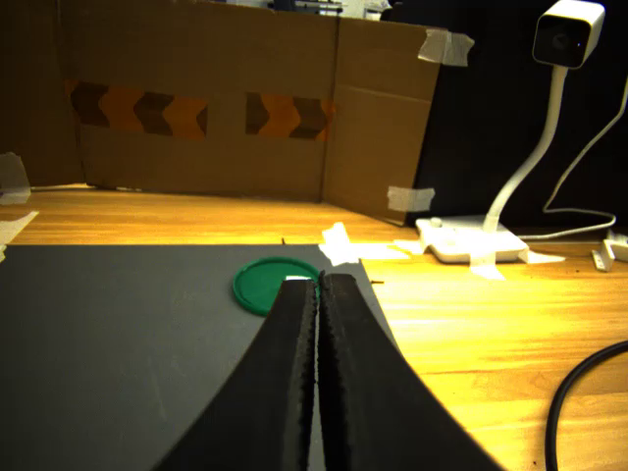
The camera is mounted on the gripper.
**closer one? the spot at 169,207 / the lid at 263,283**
Should be the lid at 263,283.

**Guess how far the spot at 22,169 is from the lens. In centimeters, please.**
The depth is 56.8 cm.

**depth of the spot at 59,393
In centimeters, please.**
It's about 36.7 cm away.

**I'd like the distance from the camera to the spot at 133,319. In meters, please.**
The spot at 133,319 sits about 0.436 m away.

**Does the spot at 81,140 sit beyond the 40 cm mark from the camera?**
yes

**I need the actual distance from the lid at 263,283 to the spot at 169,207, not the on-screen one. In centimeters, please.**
Estimated: 15.8 cm.

